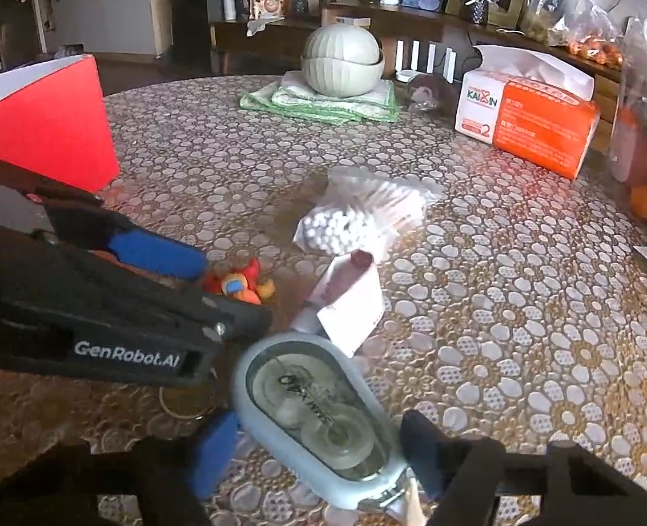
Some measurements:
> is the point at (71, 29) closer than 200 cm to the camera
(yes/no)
no
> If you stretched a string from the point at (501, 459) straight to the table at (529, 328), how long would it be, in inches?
approx. 5.5 in
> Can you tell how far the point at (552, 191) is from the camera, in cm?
approx. 31.9 cm
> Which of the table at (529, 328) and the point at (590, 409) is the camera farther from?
the table at (529, 328)
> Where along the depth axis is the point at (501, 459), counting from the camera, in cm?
approx. 7.7 cm
